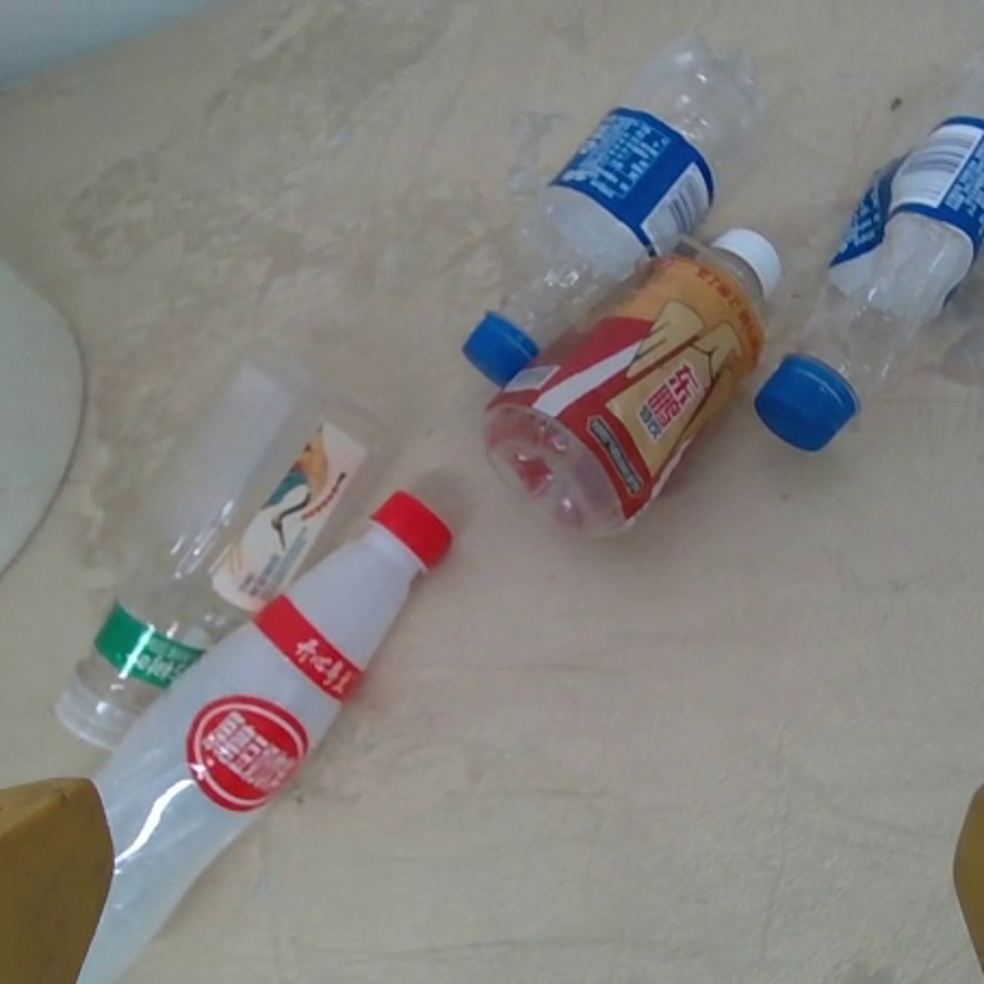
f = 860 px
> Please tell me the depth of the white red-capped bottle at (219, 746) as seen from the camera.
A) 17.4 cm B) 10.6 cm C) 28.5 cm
C) 28.5 cm
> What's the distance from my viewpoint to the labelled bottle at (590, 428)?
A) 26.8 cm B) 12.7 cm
A) 26.8 cm
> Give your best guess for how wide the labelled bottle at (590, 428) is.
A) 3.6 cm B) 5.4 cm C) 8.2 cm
B) 5.4 cm
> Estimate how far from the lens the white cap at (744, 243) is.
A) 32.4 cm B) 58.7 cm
A) 32.4 cm
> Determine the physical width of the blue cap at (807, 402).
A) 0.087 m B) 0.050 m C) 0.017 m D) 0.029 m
D) 0.029 m
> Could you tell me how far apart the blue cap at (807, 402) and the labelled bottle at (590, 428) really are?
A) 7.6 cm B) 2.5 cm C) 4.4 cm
A) 7.6 cm
